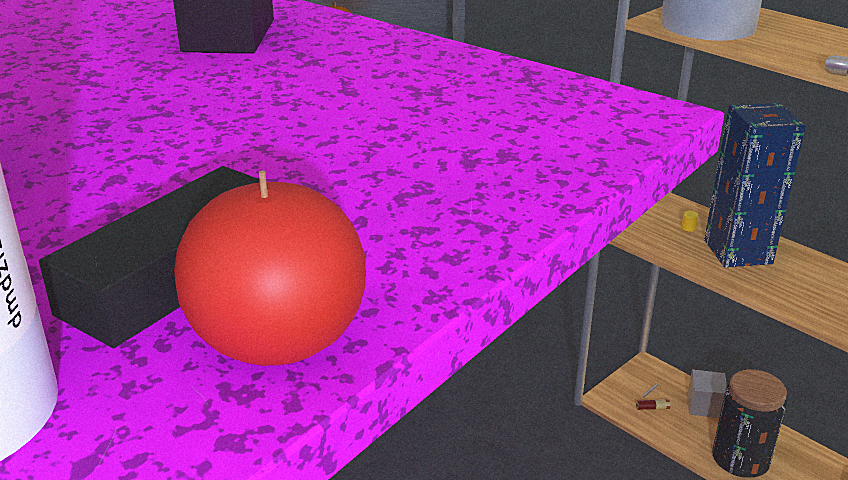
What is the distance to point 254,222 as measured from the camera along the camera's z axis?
1.115ft

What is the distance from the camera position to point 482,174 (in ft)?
1.69

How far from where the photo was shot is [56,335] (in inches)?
15.38

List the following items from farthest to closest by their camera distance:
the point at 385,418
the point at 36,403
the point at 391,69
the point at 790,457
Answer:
the point at 790,457 > the point at 391,69 > the point at 385,418 > the point at 36,403

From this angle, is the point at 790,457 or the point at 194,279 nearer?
the point at 194,279

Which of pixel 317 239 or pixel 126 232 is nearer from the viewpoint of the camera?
pixel 317 239

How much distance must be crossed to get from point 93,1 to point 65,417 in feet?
1.71

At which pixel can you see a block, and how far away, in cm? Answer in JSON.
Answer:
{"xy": [129, 263], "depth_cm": 38.4}

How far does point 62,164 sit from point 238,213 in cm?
22.6

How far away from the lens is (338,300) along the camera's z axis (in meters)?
0.35

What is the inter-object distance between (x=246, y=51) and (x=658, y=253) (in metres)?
0.75

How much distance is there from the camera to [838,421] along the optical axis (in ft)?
4.70

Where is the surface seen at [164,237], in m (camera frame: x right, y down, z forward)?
(-0.111, -0.001, 0.402)

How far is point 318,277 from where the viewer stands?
34.0cm

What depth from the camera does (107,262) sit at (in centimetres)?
38.5

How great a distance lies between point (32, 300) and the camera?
33.5cm

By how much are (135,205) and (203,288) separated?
0.17 m

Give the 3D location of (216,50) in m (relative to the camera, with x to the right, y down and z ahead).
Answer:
(-0.148, -0.135, 0.672)
